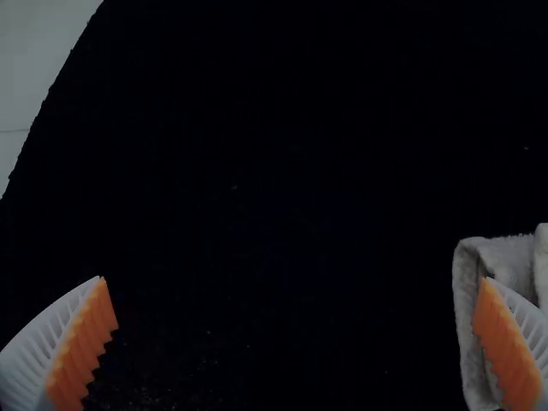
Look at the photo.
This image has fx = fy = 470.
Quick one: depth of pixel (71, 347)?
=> 0.101 m.
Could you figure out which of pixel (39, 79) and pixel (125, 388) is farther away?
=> Pixel (39, 79).
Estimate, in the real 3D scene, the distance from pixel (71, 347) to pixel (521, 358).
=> 0.107 m.
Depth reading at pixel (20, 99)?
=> 0.299 m.
